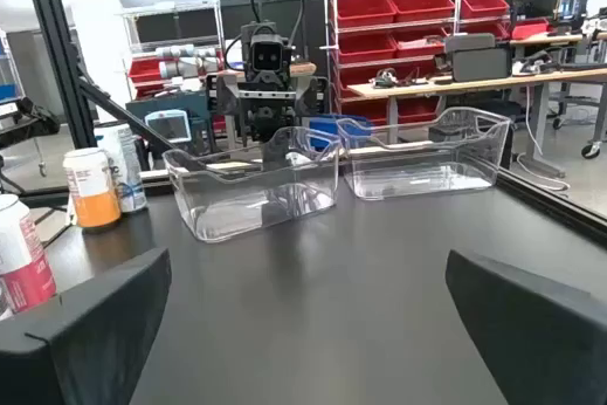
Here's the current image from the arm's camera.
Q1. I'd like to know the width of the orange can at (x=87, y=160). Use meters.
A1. 0.064 m

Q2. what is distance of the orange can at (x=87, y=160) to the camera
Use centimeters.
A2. That's 57.7 cm.

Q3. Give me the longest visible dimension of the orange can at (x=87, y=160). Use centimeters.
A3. Best guess, 12.4 cm.

